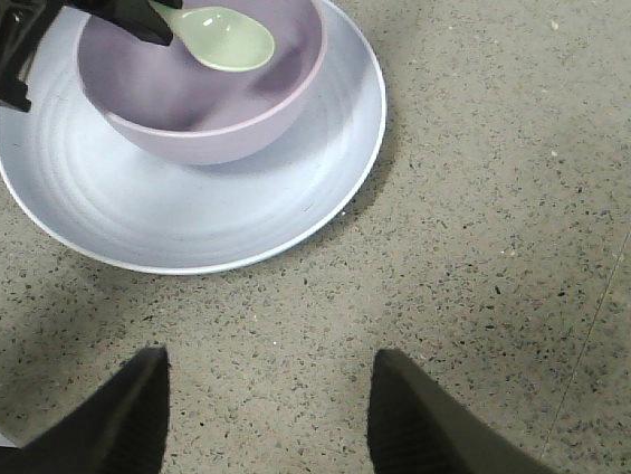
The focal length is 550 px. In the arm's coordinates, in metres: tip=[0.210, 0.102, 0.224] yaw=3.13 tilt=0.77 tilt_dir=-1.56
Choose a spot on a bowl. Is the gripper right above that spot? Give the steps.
Bowl: at (190, 112)
Going straight down, the gripper lands at: (272, 444)
Gap right in the picture: about -0.051 m
Gap up in the picture: about 0.186 m
Picture right, in the arm's axes = (cos(yaw), sin(yaw)) = (cos(3.13), sin(3.13)) = (-1.000, 0.012)
Picture up, in the arm's axes = (-sin(yaw), cos(yaw)) = (-0.012, -1.000)
Move = gap right * picture right + gap up * picture up = -0.051 * (-1.000, 0.012) + 0.186 * (-0.012, -1.000) = (0.049, -0.187) m
New position = tip + move = (0.210, 0.102) + (0.049, -0.187) = (0.259, -0.085) m
Length of the move = sqrt(0.049^2 + (-0.187)^2) = 0.193 m
Lined up (within 0.02 m)? 0.193 >= 0.02, so no
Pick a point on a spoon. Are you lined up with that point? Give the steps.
Spoon: at (225, 39)
Going straight down, the gripper lands at: (272, 444)
Gap right in the picture: about -0.029 m
Gap up in the picture: about 0.214 m
Picture right, in the arm's axes = (cos(yaw), sin(yaw)) = (cos(3.13), sin(3.13)) = (-1.000, 0.012)
Picture up, in the arm's axes = (-sin(yaw), cos(yaw)) = (-0.012, -1.000)
Move = gap right * picture right + gap up * picture up = -0.029 * (-1.000, 0.012) + 0.214 * (-0.012, -1.000) = (0.026, -0.214) m
New position = tip + move = (0.210, 0.102) + (0.026, -0.214) = (0.236, -0.112) m
Length of the move = sqrt(0.026^2 + (-0.214)^2) = 0.216 m
Lined up (within 0.02 m)? 0.216 >= 0.02, so no
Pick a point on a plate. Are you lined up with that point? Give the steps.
Plate: at (131, 209)
Going straight down, the gripper lands at: (272, 444)
Gap right in the picture: about -0.078 m
Gap up in the picture: about 0.119 m
Picture right, in the arm's axes = (cos(yaw), sin(yaw)) = (cos(3.13), sin(3.13)) = (-1.000, 0.012)
Picture up, in the arm's axes = (-sin(yaw), cos(yaw)) = (-0.012, -1.000)
Move = gap right * picture right + gap up * picture up = -0.078 * (-1.000, 0.012) + 0.119 * (-0.012, -1.000) = (0.077, -0.120) m
New position = tip + move = (0.210, 0.102) + (0.077, -0.120) = (0.287, -0.018) m
Length of the move = sqrt(0.077^2 + (-0.120)^2) = 0.143 m
Lined up (within 0.02 m)? 0.143 >= 0.02, so no
